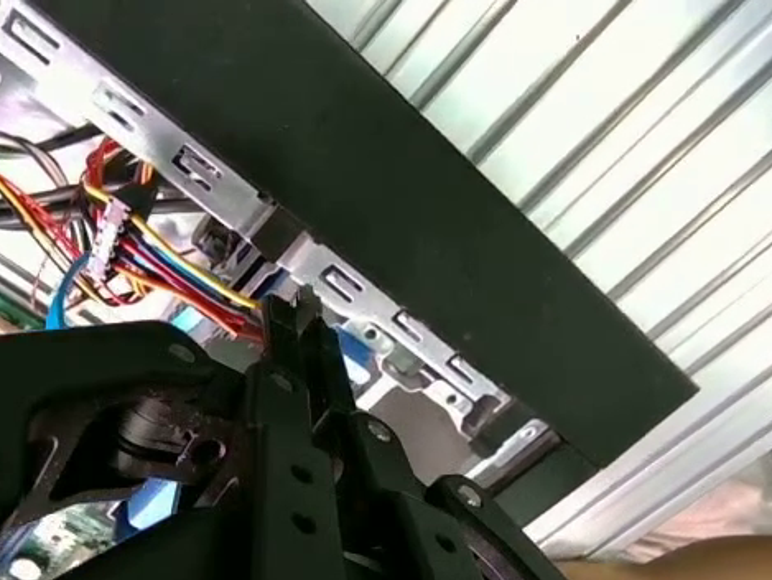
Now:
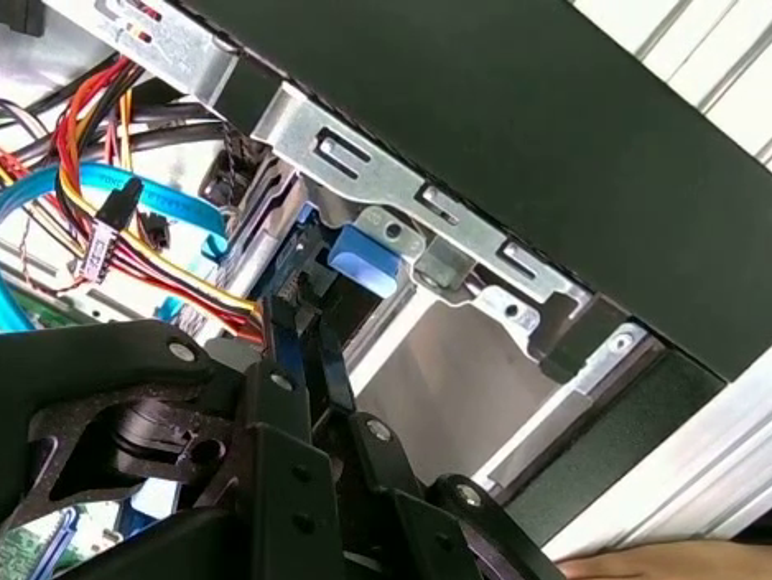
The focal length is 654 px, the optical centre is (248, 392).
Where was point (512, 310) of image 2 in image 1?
[452, 398]
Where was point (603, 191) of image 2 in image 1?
[526, 331]
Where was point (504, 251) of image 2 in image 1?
[452, 362]
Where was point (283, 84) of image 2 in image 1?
[304, 231]
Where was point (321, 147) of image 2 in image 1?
[328, 277]
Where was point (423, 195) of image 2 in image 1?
[398, 318]
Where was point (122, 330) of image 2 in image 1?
on the gripper
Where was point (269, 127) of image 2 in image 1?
[290, 259]
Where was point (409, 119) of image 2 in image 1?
[395, 269]
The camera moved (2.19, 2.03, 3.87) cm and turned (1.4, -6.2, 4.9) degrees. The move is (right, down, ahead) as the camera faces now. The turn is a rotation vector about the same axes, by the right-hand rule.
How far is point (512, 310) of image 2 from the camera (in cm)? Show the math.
Same point in image 1: (452, 398)
Lens distortion: small
Corrected for the turn = (452, 398) rotated by (-1.4, 6.2, -4.9) degrees = (533, 393)
Shift in y = 393 - 310 = 83 px
Pixels from centre = 393 - 392 = 1 px
Depth = (focal length × move down - pixels from centre × move ahead) / shift = (654 × 2.03 - 1 × 3.87) / 83 = (1327.62 - 3.87) / 83 = 1323.75 / 83 = 15.9 cm
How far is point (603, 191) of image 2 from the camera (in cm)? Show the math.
Same point in image 1: (526, 331)
Lens distortion: small
Corrected for the turn = (526, 331) rotated by (-1.4, 6.2, -4.9) degrees = (607, 316)
Shift in y = 316 - 191 = 125 px
Pixels from centre = 316 - 392 = -76 px
Depth = (focal length × move down - pixels from centre × move ahead) / shift = (654 × 2.03 - (-76) × 3.87) / 125 = (1327.62 - (-294.12)) / 125 = 1621.74 / 125 = 13.0 cm
